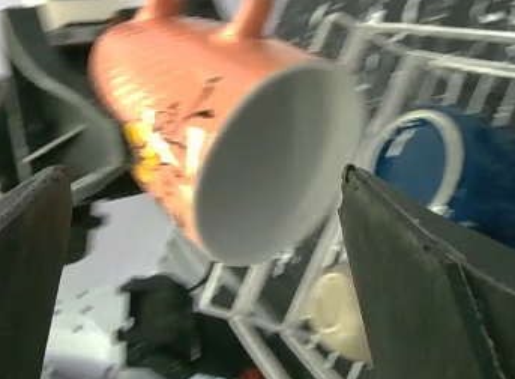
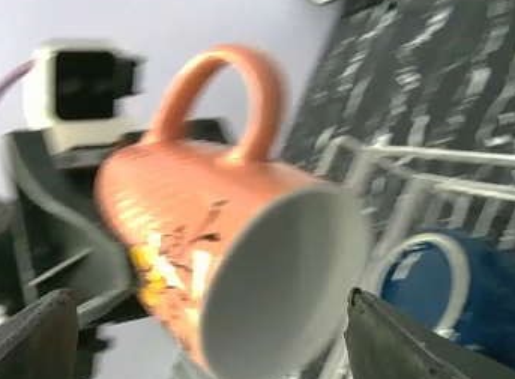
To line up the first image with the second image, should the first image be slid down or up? down
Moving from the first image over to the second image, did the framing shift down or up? up
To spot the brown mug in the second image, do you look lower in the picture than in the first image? yes
